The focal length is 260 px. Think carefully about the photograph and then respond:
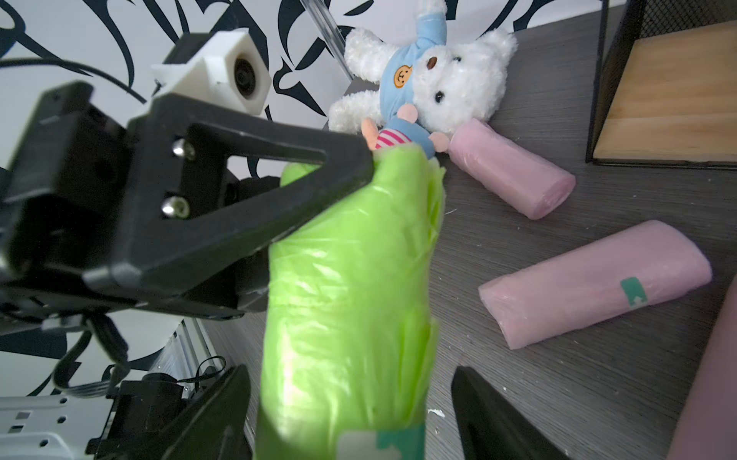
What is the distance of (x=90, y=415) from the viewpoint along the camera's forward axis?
285mm

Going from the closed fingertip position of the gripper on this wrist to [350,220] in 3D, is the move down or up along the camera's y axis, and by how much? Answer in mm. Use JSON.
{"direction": "up", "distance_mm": 54}

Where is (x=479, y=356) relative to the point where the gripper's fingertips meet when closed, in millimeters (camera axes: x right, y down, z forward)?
(119, 61, 153)

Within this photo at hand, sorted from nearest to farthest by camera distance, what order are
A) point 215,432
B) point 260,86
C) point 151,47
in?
point 215,432, point 260,86, point 151,47

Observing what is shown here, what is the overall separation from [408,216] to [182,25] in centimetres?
65.8

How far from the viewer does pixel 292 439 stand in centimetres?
7.2

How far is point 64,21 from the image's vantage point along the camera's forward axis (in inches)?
16.16

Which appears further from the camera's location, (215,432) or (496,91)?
(496,91)

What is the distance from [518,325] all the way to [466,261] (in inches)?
3.96

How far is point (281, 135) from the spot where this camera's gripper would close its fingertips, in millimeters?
89

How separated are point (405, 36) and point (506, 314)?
60.1cm

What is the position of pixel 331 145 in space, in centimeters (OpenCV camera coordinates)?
(-0.8, -2.9, 9.2)

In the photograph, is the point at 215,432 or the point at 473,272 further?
the point at 473,272

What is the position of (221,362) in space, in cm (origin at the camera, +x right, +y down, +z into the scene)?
(-24.5, 22.3, 47.5)

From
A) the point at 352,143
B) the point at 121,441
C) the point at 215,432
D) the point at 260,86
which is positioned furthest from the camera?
the point at 121,441

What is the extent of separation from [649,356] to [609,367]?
0.025 m

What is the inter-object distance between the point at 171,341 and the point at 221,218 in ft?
2.347

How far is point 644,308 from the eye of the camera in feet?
0.653

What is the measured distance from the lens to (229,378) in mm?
85

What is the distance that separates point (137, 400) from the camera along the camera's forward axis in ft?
1.020

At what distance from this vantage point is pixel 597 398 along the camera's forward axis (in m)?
0.192

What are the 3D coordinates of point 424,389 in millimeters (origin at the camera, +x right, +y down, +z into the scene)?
(22, 46, 81)

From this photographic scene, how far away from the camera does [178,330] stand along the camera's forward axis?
0.628 meters

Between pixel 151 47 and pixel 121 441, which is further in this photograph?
pixel 151 47

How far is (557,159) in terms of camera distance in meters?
0.290

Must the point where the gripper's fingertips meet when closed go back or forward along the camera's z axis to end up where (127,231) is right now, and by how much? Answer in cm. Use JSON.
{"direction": "back", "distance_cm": 1.8}

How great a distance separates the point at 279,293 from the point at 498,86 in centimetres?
35.6
